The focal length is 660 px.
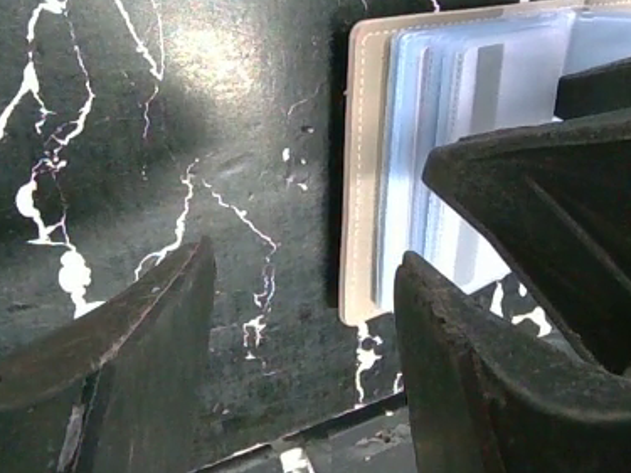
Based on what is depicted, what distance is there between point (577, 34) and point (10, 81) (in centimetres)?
17.4

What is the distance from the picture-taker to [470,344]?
0.299ft

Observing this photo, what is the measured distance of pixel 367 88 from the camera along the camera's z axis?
0.193 m

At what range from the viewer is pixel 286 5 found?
0.592ft

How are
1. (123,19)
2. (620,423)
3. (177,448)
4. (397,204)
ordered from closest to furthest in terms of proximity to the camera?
(620,423) < (177,448) < (123,19) < (397,204)

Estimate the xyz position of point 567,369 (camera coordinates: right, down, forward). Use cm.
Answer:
(3.1, 1.6, 8.3)

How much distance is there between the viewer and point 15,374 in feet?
0.255

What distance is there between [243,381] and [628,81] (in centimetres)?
16.3

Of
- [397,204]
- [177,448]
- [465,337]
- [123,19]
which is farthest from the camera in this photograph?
[397,204]

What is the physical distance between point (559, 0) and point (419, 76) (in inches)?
2.80

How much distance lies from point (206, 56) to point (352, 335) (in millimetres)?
120

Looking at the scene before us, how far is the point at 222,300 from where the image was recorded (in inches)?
8.44

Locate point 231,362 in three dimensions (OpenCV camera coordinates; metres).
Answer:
(-0.028, 0.042, 0.227)

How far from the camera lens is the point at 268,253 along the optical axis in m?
0.215

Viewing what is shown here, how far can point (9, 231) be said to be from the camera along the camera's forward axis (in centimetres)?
17.3

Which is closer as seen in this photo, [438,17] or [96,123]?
[96,123]

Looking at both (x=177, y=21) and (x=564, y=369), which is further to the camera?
(x=177, y=21)

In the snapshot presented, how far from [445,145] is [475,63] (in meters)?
0.026

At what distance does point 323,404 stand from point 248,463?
1.40 inches

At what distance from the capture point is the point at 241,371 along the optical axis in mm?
231

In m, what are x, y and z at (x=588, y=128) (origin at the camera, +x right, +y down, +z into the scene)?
(0.061, -0.024, 0.147)

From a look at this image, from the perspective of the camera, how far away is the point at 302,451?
26.7 centimetres

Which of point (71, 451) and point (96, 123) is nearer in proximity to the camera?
point (71, 451)
